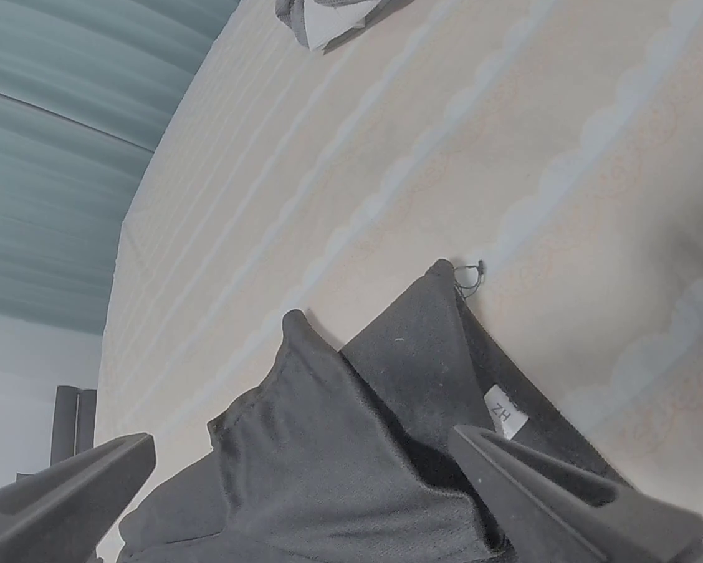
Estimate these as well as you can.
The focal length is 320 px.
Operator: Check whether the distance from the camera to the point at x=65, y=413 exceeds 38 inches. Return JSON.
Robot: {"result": true}
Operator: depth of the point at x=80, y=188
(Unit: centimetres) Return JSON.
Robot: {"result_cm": 123}
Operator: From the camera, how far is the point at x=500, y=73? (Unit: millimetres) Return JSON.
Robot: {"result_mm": 159}
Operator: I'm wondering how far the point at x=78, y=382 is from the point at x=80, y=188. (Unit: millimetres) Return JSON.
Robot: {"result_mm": 1509}
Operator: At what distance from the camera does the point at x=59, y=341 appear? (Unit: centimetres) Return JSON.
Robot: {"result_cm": 181}
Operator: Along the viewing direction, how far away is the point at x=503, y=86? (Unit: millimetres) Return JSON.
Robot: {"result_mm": 156}
